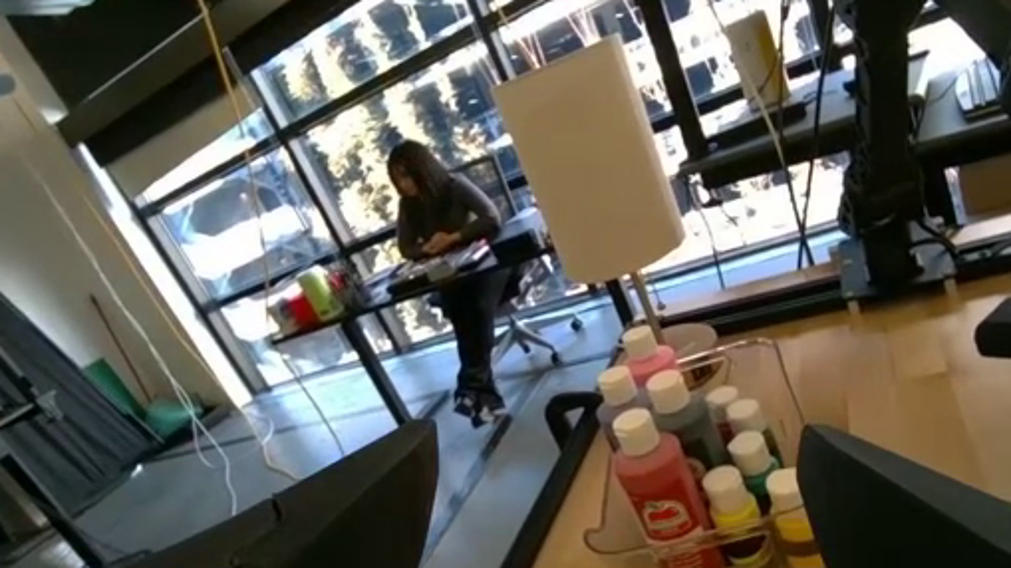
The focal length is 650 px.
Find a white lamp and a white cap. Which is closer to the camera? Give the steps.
White lamp: pixel (575, 116), depth ~ 68.7 cm
White cap: pixel (751, 457), depth ~ 46.4 cm
Comparison: 46.4 < 68.7
Answer: white cap
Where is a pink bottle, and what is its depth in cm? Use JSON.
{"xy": [650, 463], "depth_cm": 43.6}
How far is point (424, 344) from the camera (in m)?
4.260
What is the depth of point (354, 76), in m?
3.693
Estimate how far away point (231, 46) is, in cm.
367.3
